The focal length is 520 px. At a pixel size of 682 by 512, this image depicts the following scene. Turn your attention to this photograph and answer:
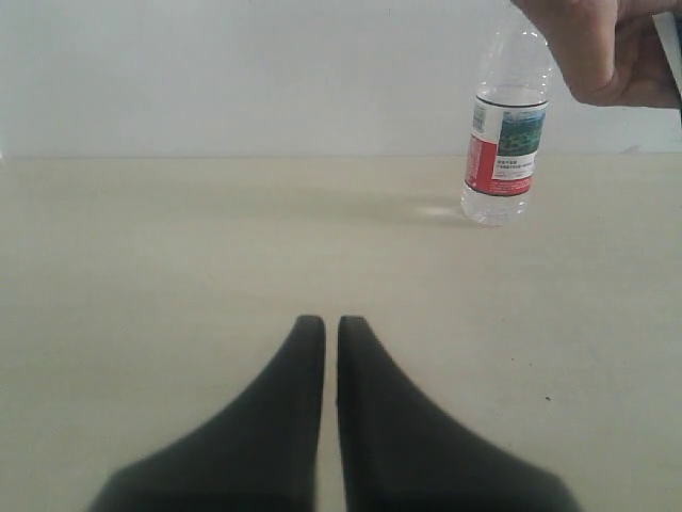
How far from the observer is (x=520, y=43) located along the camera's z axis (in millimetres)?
456

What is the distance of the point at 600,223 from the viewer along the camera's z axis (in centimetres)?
53.2

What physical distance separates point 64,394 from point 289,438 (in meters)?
0.347

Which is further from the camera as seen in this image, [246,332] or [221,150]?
[221,150]

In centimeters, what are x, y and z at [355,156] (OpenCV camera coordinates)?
(2.1, -9.8, 67.6)

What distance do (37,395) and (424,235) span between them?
13.59 inches

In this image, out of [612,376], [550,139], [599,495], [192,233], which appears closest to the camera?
[599,495]

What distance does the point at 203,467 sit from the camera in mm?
57

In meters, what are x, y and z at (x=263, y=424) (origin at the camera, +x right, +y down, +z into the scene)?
(-0.010, 0.025, 0.070)

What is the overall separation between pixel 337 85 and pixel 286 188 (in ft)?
0.450

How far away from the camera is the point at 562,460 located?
0.305m

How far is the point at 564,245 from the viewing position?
1.630ft

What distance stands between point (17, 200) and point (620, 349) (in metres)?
0.612

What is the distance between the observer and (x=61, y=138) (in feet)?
2.185

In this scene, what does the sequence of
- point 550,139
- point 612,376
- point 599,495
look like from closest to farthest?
point 599,495 → point 612,376 → point 550,139

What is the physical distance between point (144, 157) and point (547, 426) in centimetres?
56.0

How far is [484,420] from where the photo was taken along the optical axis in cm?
32.9

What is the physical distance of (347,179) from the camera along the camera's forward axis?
626 millimetres

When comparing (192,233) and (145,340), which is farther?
(192,233)

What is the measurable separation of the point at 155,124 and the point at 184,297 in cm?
30.2

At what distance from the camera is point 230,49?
1.975 feet

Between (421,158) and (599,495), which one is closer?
(599,495)

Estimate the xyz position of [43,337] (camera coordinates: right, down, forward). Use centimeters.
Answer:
(-22.3, 7.9, 40.0)
